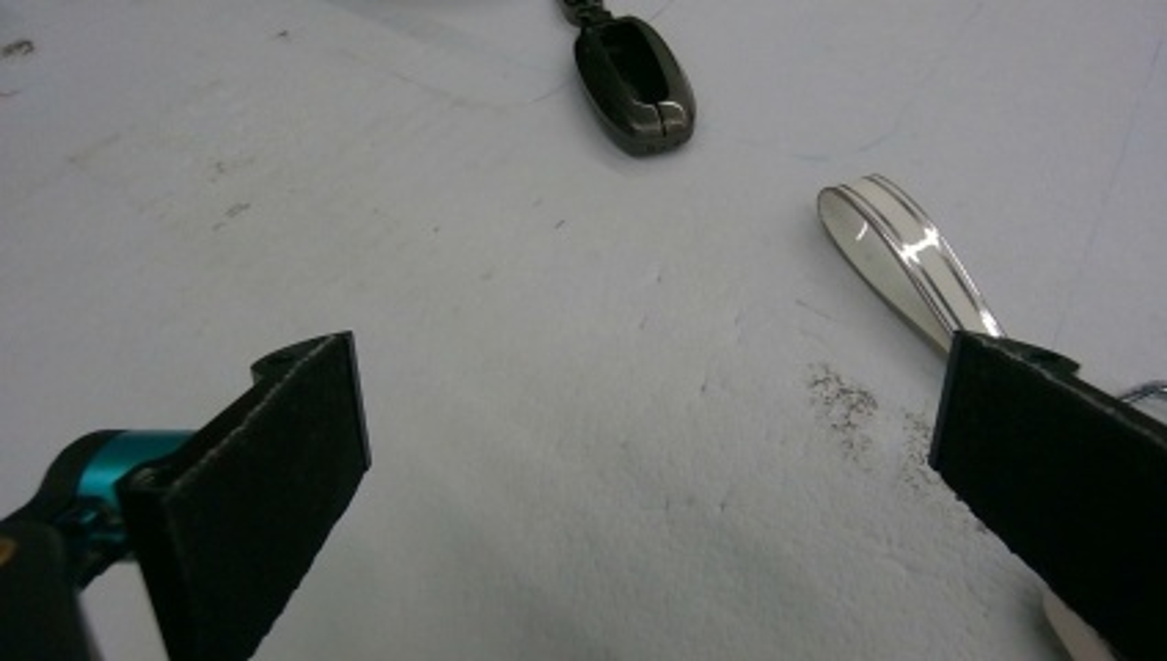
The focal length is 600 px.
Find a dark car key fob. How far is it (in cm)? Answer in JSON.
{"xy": [637, 89], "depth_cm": 23.3}
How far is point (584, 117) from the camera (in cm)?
24.8
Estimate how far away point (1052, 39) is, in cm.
26.0
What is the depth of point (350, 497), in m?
0.087
